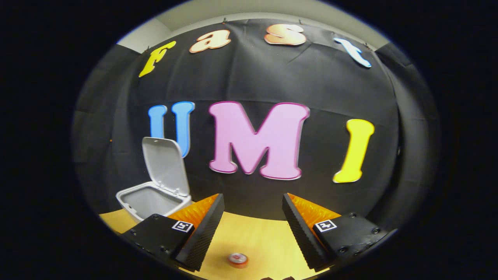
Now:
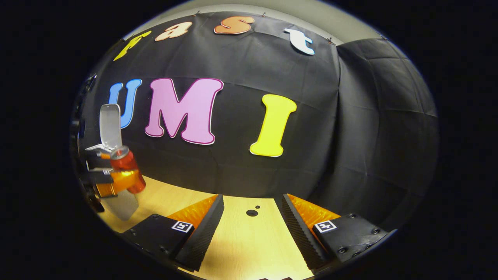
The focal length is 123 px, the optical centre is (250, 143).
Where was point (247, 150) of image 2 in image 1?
[330, 179]
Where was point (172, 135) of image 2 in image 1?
[248, 171]
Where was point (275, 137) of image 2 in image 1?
[357, 163]
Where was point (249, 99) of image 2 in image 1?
[334, 127]
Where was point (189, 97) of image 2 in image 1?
[269, 127]
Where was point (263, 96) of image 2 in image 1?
[348, 122]
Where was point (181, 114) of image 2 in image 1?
[261, 147]
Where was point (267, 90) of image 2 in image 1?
[350, 114]
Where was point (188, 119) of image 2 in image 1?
[270, 153]
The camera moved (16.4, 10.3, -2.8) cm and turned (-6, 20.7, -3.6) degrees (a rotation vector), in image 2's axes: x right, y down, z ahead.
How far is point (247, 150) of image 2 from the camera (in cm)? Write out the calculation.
Match in image 1: (330, 179)
Lens distortion: too large to triangulate
Depth by eye ≈ 52.9 cm
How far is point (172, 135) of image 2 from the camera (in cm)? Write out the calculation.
Match in image 1: (248, 171)
Lens distortion: too large to triangulate
Depth by eye ≈ 44.6 cm
